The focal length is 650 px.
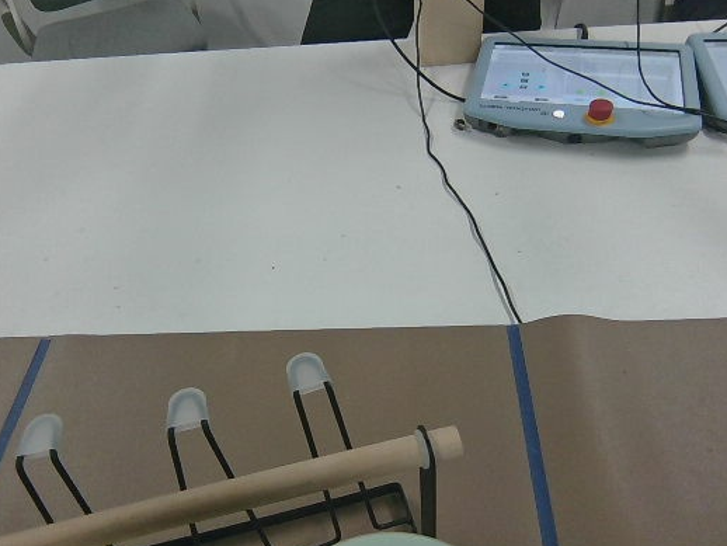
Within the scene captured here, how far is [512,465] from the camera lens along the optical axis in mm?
456

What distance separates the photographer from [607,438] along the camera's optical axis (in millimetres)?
466

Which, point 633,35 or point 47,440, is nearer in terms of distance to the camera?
point 47,440

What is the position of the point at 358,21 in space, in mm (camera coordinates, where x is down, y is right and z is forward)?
(-452, -9, 1195)

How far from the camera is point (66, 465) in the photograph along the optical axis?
0.476 meters

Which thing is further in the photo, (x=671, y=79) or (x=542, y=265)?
(x=671, y=79)

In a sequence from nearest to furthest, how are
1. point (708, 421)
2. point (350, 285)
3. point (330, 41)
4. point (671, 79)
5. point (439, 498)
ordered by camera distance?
1. point (439, 498)
2. point (708, 421)
3. point (350, 285)
4. point (671, 79)
5. point (330, 41)

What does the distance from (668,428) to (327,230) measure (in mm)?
448

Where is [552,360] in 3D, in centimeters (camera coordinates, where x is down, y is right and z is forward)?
(6.9, 14.8, 51.4)

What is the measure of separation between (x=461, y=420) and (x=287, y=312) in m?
0.279

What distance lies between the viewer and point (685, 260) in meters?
0.720

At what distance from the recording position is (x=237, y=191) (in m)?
0.857

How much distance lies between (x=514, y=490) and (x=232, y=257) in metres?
0.449

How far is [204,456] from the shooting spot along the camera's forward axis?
1.555 feet

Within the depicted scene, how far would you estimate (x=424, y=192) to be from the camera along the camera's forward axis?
82.9 centimetres

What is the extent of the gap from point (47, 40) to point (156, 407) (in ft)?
5.995

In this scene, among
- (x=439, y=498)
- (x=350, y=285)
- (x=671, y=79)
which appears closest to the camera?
(x=439, y=498)

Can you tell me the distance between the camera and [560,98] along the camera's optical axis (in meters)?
0.894

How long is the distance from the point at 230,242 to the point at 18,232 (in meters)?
0.283

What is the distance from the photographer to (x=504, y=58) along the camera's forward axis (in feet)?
3.201

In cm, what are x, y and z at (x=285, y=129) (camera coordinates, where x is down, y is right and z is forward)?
(-20.6, -11.2, 94.7)

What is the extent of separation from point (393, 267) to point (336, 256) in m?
0.070
